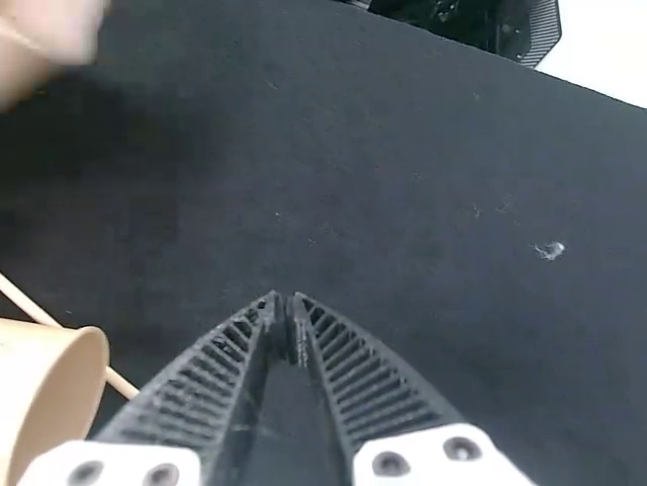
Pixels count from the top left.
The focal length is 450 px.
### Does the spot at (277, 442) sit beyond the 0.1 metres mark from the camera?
yes

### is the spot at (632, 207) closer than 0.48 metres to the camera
yes

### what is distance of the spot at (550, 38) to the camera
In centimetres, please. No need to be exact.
~78 centimetres

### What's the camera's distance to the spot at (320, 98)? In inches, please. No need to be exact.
~13 inches

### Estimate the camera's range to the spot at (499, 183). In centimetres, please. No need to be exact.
~34 centimetres

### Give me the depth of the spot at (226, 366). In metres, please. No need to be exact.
~0.10 metres

